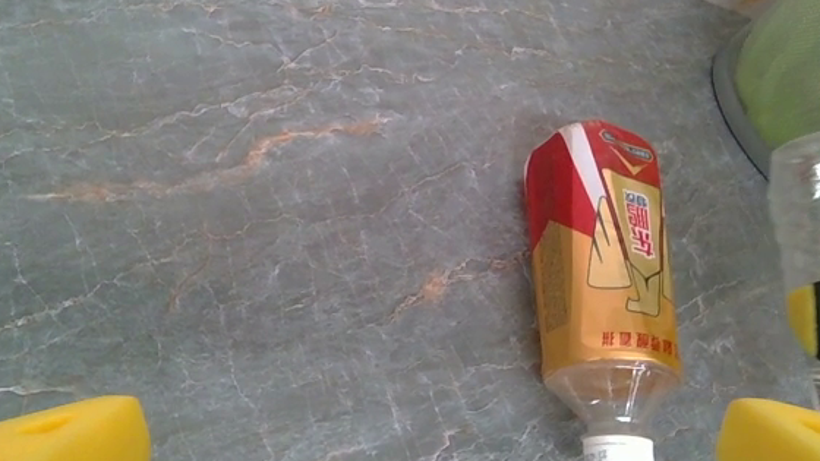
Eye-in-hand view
Side of the bottle located at (602, 283) with respect to the end effector: left or right? right
Measured only along the gripper's pointing direction, how far away from the fingertips is the bottle located at (602, 283)? Say it as you would aloud. six inches
